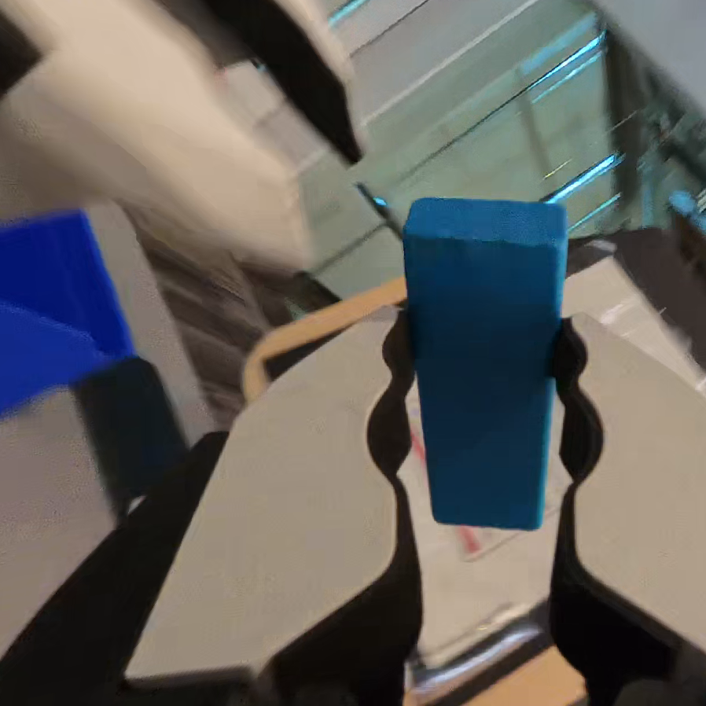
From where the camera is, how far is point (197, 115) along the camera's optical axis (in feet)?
0.366

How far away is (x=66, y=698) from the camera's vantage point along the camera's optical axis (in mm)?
68

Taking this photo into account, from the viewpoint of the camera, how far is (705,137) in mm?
3395

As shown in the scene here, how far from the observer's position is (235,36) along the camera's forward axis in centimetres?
14.7

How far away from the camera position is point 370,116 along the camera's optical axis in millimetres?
3396

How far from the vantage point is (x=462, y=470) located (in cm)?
14.8

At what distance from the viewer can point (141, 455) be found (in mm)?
586

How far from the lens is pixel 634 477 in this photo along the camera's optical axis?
0.079 metres

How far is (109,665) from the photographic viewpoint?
70mm

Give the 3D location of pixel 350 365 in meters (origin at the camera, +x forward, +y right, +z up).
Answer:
(0.111, 0.001, -0.002)
